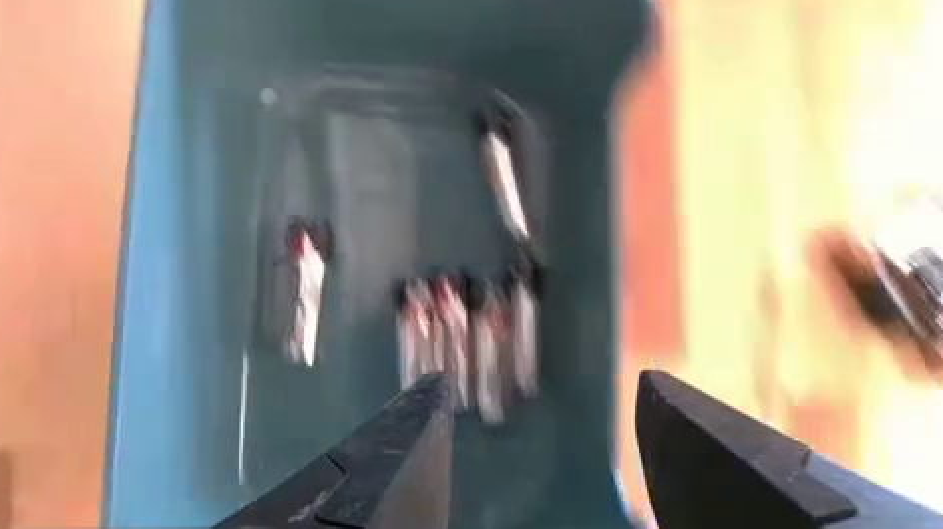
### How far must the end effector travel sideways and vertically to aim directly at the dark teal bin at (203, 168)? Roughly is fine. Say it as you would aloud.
one hundred fifteen millimetres left, fourteen millimetres up

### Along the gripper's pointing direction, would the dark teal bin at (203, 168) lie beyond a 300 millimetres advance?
no

